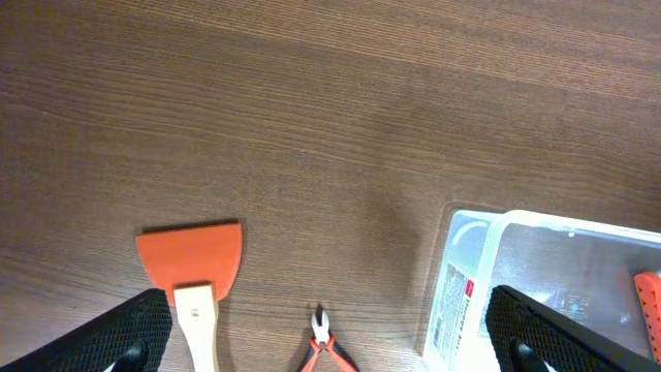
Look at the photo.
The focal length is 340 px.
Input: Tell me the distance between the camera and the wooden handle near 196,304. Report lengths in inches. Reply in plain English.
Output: It's about 12.2 inches away.
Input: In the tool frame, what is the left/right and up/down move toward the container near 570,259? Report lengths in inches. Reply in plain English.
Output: It's 9.8 inches right and 5.8 inches down.
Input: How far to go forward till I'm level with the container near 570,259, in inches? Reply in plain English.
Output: 8.1 inches.
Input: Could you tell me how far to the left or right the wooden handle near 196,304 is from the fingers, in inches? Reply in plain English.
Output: Probably 4.9 inches left.
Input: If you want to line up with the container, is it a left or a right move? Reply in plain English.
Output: My answer: right.
